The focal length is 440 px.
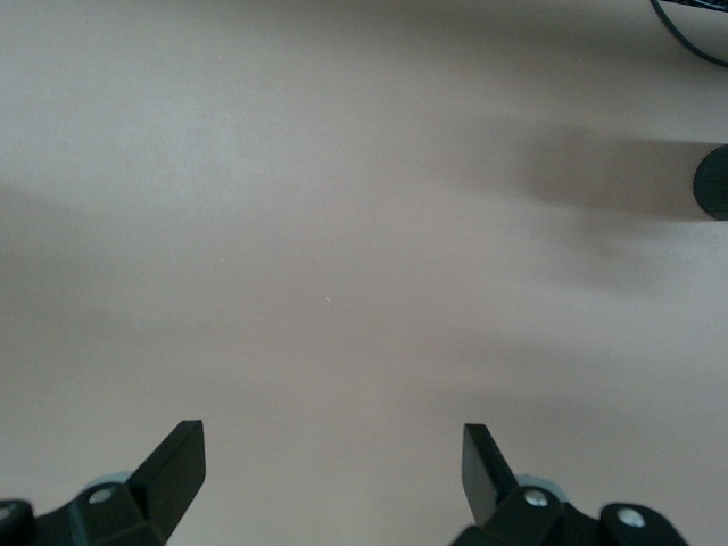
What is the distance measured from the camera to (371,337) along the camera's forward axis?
0.587 metres

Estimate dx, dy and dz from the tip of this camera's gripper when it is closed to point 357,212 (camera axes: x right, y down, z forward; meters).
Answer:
(-0.001, -0.141, 0.407)

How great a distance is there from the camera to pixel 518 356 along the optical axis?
0.585 metres

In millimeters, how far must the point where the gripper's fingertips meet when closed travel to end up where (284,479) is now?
513

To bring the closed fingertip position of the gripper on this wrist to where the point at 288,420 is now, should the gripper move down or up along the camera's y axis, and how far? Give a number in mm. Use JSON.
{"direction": "down", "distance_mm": 140}

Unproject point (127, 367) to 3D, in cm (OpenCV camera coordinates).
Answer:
(-32.9, 12.8, 60.1)

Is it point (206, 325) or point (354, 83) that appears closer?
point (354, 83)

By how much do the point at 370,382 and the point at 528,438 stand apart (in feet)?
0.751

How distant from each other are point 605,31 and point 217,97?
1.615ft

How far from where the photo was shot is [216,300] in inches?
23.14

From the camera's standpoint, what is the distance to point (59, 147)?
57.2cm

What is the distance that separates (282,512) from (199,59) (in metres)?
0.620

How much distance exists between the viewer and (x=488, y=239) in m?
0.570

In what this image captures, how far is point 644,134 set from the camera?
1.806ft

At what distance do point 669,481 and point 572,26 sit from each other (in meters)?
0.614

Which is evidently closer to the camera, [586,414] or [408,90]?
[408,90]

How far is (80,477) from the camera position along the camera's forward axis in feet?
2.035

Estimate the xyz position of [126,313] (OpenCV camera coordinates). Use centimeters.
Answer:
(-32.5, 5.2, 59.3)

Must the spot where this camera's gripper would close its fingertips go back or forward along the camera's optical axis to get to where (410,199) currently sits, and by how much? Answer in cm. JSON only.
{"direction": "forward", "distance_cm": 40.3}

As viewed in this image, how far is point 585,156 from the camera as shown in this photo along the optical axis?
0.555m

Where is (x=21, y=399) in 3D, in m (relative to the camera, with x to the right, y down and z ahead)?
(-0.484, 0.175, 0.610)

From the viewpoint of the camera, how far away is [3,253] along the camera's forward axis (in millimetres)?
589

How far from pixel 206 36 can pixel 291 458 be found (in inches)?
22.39

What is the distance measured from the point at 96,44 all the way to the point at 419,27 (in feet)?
1.352
